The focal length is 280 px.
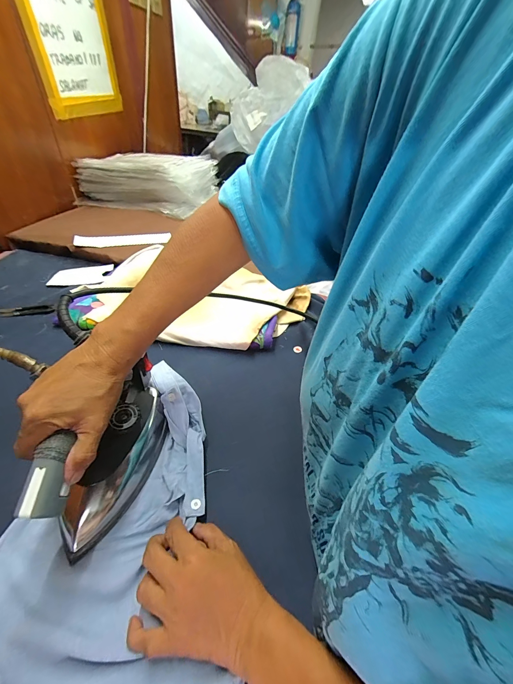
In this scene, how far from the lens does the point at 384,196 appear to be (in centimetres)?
17.1

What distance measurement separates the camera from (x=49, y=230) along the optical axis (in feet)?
2.422

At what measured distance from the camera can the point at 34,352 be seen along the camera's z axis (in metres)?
0.471

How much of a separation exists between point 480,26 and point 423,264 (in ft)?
0.332

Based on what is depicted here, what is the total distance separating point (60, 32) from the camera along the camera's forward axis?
2.569ft

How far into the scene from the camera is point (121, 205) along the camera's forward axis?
904mm

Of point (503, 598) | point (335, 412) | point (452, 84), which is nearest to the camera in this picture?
point (503, 598)

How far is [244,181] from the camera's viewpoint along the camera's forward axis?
0.840 ft

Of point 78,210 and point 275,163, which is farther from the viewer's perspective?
point 78,210

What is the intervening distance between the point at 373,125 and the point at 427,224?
2.99 inches

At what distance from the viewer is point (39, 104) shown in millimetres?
782

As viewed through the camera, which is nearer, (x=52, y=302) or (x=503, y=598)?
(x=503, y=598)

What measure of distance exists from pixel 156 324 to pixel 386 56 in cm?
24.9

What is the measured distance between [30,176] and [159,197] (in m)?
0.400

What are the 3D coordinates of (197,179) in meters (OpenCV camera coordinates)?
(-0.183, -0.499, 0.865)

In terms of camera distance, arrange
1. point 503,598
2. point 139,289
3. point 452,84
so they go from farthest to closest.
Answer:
1. point 139,289
2. point 452,84
3. point 503,598

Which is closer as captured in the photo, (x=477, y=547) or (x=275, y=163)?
(x=477, y=547)

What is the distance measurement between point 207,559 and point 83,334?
0.269 m

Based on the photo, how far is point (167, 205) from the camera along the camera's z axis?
857 mm

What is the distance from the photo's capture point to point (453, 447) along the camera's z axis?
0.127 metres

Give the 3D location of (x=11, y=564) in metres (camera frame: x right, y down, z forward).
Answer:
(-0.235, 0.214, 0.270)

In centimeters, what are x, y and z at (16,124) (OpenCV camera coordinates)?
(-65.5, -59.3, 76.6)

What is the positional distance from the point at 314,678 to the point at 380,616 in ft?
0.309
